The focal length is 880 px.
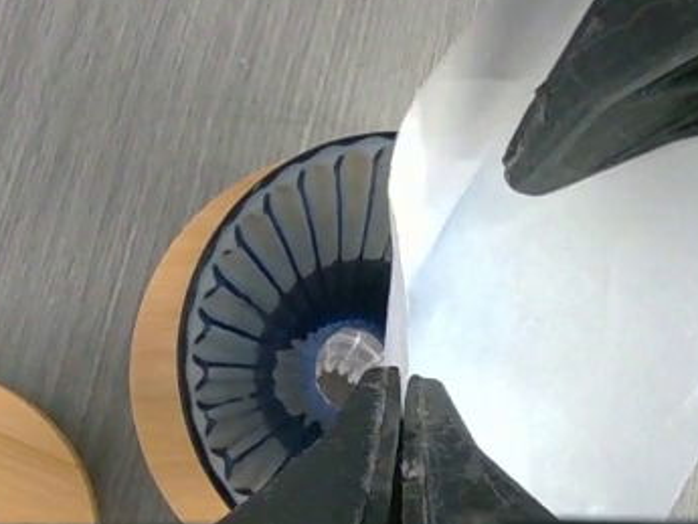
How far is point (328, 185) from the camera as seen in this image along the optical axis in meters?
0.194

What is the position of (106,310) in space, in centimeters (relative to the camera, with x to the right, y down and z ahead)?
(-8.6, 1.7, 31.8)

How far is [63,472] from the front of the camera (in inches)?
11.12

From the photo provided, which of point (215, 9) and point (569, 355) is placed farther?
point (215, 9)

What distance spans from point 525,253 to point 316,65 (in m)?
0.198

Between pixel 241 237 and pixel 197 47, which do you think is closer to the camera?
pixel 241 237

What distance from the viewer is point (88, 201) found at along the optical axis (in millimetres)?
324

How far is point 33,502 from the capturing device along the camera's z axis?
279mm

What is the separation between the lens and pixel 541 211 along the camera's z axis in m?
0.168

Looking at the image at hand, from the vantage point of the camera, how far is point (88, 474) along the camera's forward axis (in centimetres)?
30.8

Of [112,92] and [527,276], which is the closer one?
[527,276]

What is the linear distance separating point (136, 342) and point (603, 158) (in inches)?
5.12

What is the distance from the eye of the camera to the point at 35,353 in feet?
1.024

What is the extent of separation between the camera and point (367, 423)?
11.6 centimetres

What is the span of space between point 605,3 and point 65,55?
0.263 metres

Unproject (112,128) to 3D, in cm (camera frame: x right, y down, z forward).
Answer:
(-8.6, -4.9, 33.0)

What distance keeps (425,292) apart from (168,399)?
3.54 inches

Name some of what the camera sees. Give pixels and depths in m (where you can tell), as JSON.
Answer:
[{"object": "white paper coffee filter", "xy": [569, 300], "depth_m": 0.169}, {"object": "dark blue ribbed dripper", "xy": [264, 330]}]
